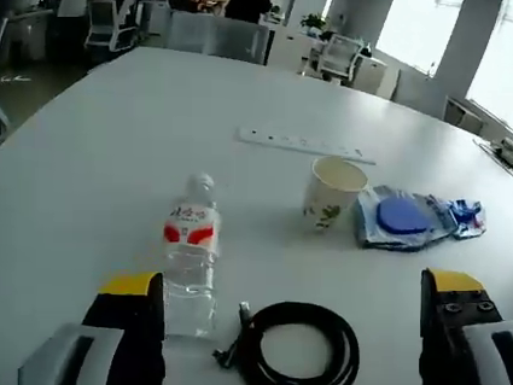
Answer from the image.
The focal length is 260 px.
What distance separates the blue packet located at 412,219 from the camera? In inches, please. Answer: 14.8 in
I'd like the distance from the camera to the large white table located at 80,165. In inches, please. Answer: 10.5 in
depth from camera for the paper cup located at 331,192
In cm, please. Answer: 27.2 cm
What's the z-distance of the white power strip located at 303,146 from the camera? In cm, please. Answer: 49.2 cm
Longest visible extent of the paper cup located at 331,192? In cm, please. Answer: 8.9 cm
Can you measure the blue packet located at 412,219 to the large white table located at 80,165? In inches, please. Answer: 20.2 in
